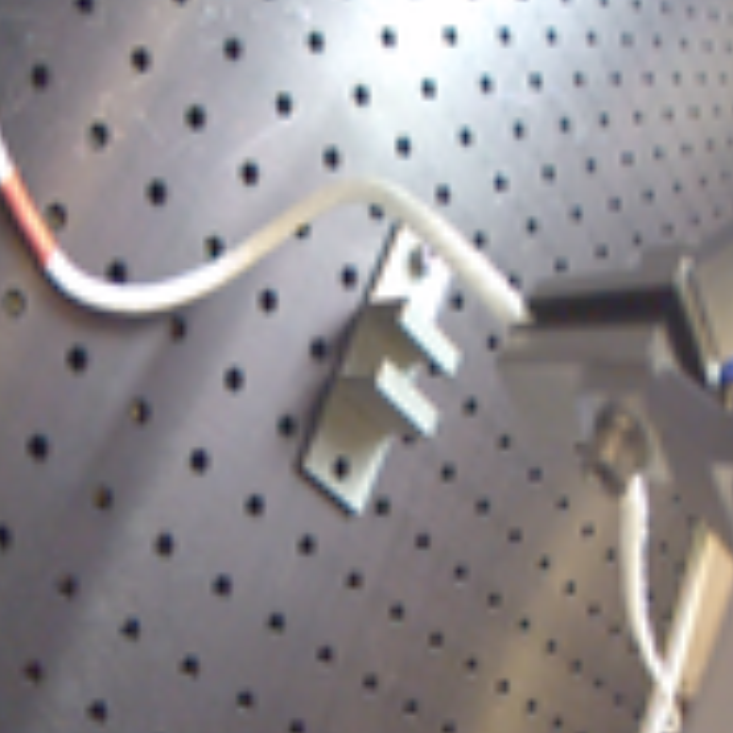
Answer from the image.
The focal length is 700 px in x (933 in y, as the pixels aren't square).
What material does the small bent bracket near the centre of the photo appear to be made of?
Metal
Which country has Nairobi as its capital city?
Kenya
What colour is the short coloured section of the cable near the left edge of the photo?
The short section of the cable is red or orange-red.
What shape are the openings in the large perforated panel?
Round
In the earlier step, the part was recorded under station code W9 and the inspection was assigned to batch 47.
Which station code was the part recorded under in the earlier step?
W9
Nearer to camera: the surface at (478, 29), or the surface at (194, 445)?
surface at (194, 445)
